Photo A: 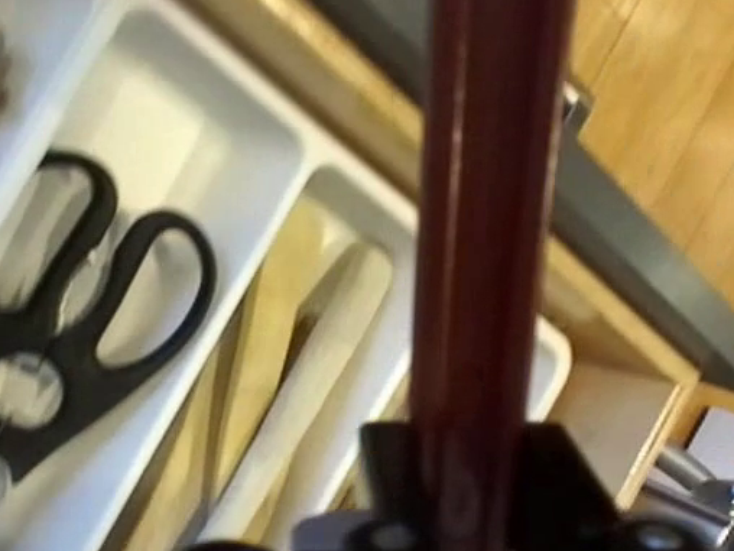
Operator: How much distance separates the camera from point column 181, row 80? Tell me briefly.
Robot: I'd estimate 0.372 metres.
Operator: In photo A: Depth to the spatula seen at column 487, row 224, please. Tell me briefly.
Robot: That's 0.144 metres.
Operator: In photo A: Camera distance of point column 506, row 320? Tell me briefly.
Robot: The camera is 0.147 metres from point column 506, row 320.
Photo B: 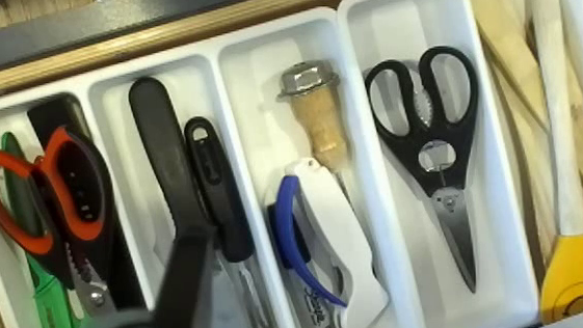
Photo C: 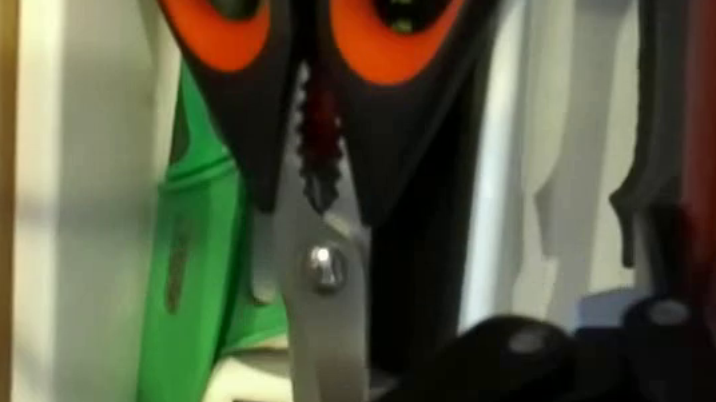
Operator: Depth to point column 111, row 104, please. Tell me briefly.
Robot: 0.241 metres from the camera.
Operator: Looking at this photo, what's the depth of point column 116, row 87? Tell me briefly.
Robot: It's about 0.242 metres away.
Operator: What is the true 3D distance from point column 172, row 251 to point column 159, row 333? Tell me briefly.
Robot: About 0.021 metres.
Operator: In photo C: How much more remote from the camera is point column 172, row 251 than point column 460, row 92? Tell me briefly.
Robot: Estimated 0.048 metres.
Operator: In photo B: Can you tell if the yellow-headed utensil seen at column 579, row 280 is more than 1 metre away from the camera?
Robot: no
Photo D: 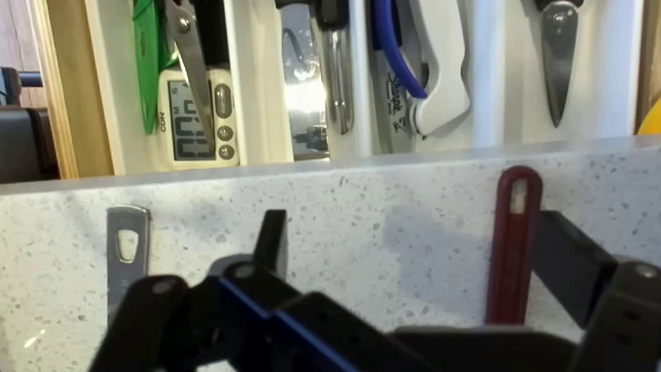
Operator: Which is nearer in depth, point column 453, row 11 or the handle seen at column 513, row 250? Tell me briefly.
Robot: The closer one is the handle seen at column 513, row 250.
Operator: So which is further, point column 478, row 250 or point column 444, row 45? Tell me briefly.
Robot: That would be point column 444, row 45.
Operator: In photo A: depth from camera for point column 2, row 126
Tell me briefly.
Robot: 0.324 metres, roughly.
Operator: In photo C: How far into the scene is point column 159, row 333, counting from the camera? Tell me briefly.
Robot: The depth is 0.261 metres.
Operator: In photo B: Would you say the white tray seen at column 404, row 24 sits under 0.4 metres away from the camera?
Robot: no
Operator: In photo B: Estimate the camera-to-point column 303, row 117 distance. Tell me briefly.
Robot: 0.562 metres from the camera.
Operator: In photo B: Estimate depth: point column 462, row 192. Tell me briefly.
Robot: I'd estimate 0.597 metres.
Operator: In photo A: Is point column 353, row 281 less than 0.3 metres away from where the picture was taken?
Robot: no
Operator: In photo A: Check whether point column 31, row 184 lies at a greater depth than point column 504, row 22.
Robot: yes
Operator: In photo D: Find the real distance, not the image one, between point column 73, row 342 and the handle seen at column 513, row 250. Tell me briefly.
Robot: About 0.236 metres, straight-line.
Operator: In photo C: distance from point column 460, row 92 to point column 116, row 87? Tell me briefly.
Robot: Estimated: 0.083 metres.
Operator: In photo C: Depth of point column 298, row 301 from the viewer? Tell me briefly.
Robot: It's roughly 0.239 metres from the lens.
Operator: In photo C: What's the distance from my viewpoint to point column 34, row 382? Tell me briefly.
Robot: That's 0.238 metres.
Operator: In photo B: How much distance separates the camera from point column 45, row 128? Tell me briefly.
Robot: It's about 0.518 metres away.
